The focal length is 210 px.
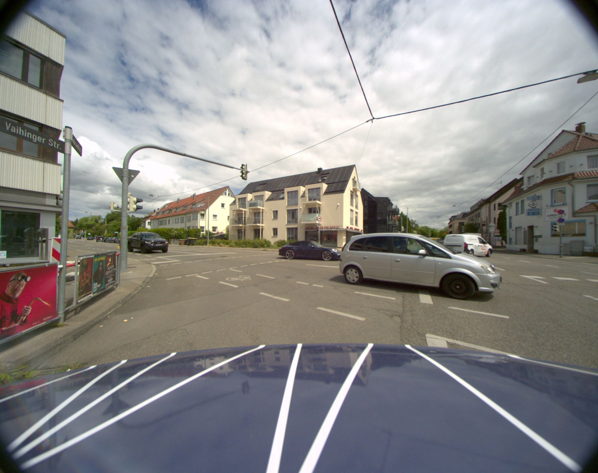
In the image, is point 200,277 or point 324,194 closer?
point 200,277

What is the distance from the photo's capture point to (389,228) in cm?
4505

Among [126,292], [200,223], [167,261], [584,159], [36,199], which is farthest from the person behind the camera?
[200,223]

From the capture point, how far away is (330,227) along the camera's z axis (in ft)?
93.0

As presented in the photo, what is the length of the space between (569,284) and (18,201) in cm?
2069

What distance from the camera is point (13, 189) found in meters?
8.46

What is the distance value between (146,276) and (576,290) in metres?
14.3

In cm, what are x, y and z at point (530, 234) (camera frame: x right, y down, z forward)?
(2830, -58, 2574)

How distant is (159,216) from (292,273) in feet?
239

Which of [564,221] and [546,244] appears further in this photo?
[546,244]

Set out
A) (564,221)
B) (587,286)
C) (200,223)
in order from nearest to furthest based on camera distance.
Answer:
(587,286)
(564,221)
(200,223)

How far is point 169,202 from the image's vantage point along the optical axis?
2925 inches

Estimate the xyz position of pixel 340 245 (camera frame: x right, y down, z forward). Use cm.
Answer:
(129, 21, 680)

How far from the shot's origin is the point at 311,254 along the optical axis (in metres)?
13.7

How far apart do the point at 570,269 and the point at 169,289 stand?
18.7 meters

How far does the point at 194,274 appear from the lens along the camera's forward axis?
9.04 meters

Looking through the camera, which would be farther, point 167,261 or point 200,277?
point 167,261

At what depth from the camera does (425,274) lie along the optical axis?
17.1ft

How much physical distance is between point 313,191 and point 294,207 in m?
3.69

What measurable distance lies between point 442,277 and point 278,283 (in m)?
4.89

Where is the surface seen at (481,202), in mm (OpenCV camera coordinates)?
(47803, -9583, 55268)

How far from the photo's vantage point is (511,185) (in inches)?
1636

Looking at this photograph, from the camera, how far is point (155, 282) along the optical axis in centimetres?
756
